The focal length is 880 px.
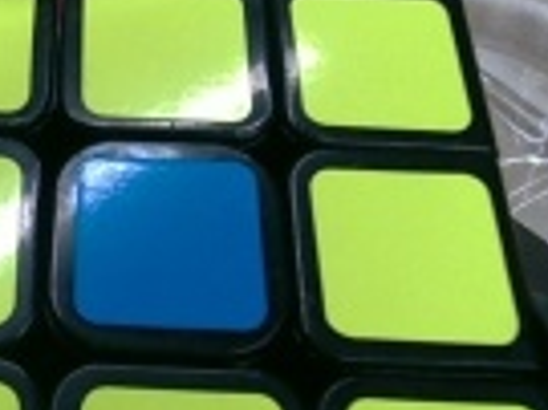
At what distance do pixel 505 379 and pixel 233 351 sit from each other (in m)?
0.022

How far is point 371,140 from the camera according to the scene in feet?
0.285

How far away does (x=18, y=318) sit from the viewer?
0.071 metres

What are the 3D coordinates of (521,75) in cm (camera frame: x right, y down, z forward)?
(7.9, -4.3, 32.2)

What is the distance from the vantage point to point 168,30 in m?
0.088

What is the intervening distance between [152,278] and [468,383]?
2.7 centimetres

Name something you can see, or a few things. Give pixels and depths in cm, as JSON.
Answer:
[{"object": "cube", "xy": [176, 322], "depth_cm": 7.4}]

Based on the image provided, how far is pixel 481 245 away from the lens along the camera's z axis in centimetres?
8.4

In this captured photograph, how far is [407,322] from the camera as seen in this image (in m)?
0.078

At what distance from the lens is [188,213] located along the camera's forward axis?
7.9 cm

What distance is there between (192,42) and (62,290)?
3.0 centimetres

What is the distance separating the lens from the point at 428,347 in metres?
0.077

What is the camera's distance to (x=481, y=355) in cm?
7.8

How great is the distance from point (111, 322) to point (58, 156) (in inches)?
0.72

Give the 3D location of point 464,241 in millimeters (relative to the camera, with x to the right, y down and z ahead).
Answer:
(16, 3, 84)
